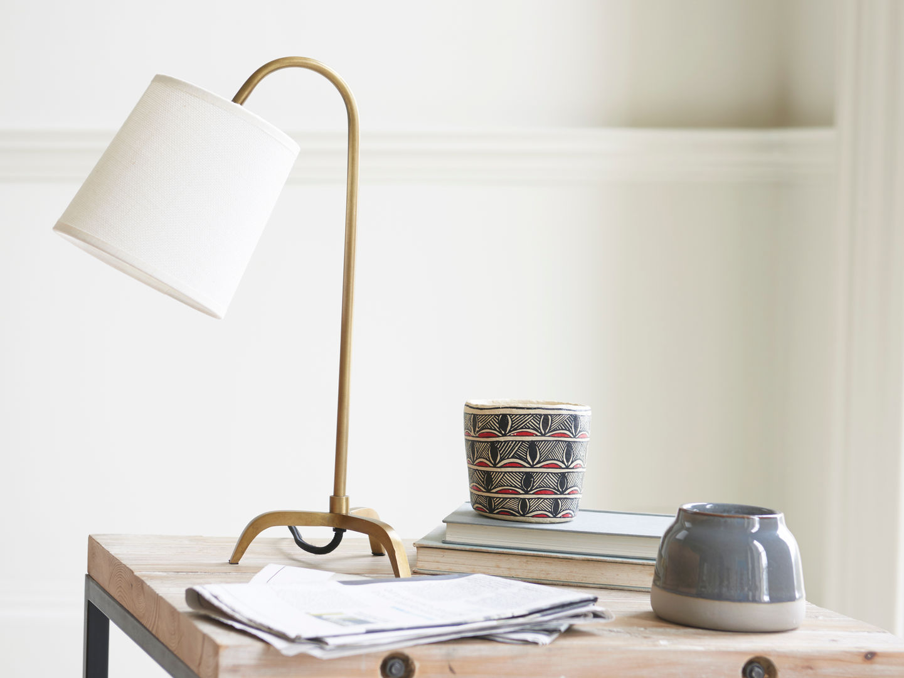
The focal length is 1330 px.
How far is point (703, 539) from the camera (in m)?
1.061
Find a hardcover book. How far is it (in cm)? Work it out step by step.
Position in the image: (532, 565)
Opposite edges: (418, 554), (651, 575)
Size in pixels = √((651 - 418)² + (575 - 554)²) = 234 px
Actual size ≈ 21.5 cm
Depth = focal length · actual size / size in pixels = 1330 · 21.5 / 234 = 122.2 cm
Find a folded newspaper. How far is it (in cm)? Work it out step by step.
Position in the image: (388, 608)
Opposite edges: (189, 604), (612, 616)
Size in pixels = √((612 - 189)² + (616 - 604)²) = 423 px
Actual size ≈ 33.3 cm
Depth = focal length · actual size / size in pixels = 1330 · 33.3 / 423 = 104.7 cm
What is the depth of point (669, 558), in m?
1.080
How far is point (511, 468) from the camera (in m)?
1.246
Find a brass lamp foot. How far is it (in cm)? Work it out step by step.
Position in the image: (332, 520)
Opposite edges: (245, 526), (401, 540)
Size in pixels = √((401 - 245)² + (540 - 526)²) = 157 px
Actual size ≈ 15.3 cm
Depth = focal length · actual size / size in pixels = 1330 · 15.3 / 157 = 129.6 cm
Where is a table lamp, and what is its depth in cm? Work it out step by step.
Position in the image: (212, 235)
Opposite edges: (151, 82), (397, 575)
Size in pixels = √((397 - 151)² + (575 - 82)²) = 551 px
Actual size ≈ 47.0 cm
Depth = focal length · actual size / size in pixels = 1330 · 47.0 / 551 = 113.4 cm
